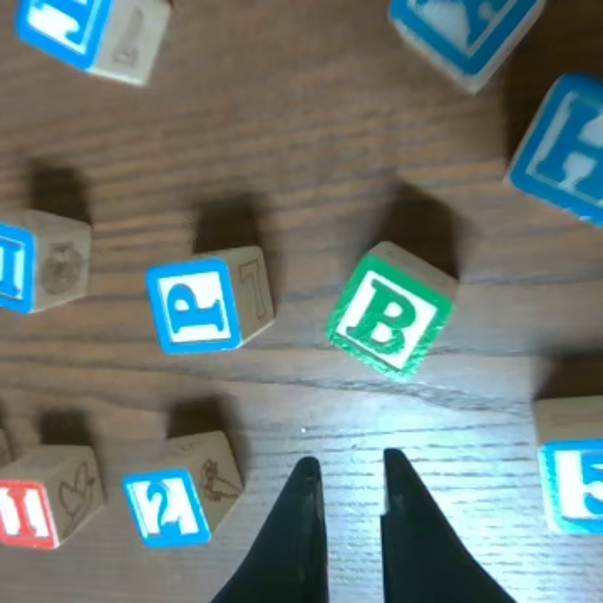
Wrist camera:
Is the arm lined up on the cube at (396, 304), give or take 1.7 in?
yes

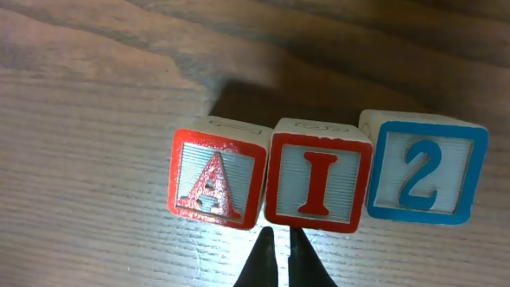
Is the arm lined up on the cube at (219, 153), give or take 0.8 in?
no

